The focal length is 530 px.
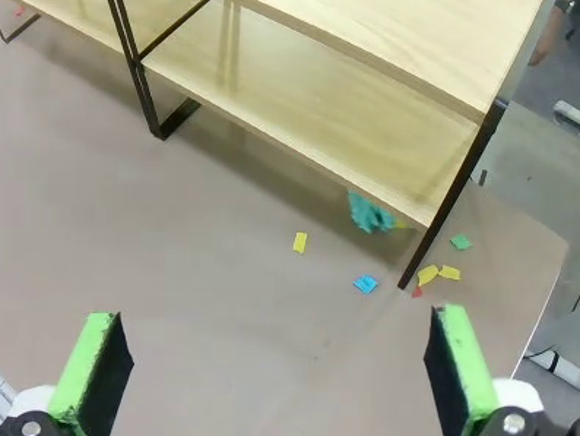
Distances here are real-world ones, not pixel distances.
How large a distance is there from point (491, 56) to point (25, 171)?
25.69 inches

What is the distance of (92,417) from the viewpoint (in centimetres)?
10.9

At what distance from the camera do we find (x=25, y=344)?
1.985ft

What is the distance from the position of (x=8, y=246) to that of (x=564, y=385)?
1.504 meters

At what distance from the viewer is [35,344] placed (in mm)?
605

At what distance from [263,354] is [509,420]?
0.539m

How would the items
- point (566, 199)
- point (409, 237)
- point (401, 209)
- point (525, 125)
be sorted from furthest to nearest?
point (525, 125) → point (566, 199) → point (409, 237) → point (401, 209)

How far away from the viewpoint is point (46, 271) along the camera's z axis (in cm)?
65.1

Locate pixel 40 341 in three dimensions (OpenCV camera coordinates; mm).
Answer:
(-315, 161, 608)

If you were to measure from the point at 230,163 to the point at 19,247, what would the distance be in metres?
0.321

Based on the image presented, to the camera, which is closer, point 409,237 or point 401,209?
point 401,209

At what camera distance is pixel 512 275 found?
66.0 centimetres

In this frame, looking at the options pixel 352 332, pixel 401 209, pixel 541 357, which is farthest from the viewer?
pixel 541 357

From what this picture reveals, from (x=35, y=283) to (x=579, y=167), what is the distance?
184.7 centimetres

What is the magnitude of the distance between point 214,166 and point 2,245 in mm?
325

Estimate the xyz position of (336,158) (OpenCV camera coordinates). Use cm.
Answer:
(4.9, -6.2, 55.1)

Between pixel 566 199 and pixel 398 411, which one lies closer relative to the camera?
pixel 398 411

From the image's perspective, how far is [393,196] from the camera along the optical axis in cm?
53.0

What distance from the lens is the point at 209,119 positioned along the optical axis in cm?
76.9

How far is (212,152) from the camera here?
0.741 metres

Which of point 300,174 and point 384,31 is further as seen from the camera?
point 300,174

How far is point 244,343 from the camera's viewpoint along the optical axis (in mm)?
619

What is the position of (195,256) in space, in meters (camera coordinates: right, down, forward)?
(-0.121, 0.050, 0.669)
